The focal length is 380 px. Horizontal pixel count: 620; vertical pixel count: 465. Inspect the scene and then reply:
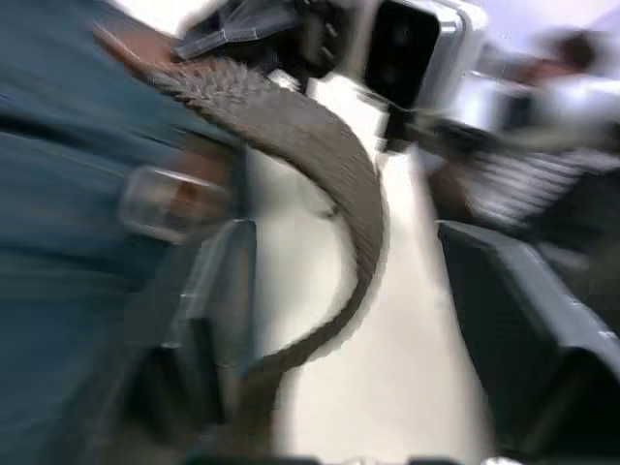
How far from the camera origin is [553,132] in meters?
0.271

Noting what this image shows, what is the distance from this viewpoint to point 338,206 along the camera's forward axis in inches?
2.98

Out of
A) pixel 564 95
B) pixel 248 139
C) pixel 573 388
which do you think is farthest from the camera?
pixel 564 95

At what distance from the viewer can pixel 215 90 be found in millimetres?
93

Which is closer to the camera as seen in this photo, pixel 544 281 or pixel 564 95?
pixel 544 281

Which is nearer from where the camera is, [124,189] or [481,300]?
[481,300]

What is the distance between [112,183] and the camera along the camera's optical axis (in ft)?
0.596

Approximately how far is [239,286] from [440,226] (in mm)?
54

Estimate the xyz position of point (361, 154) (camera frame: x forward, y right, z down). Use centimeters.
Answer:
(8.4, 1.2, -1.7)

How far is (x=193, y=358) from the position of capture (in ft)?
0.197

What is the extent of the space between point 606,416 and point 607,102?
281 millimetres

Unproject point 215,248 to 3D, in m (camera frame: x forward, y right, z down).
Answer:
(0.073, -0.018, 0.003)

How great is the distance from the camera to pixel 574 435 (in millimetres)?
59

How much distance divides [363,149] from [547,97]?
9.86 inches

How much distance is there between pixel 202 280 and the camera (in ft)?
0.215

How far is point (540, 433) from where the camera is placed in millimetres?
63

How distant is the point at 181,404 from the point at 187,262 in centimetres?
2.4
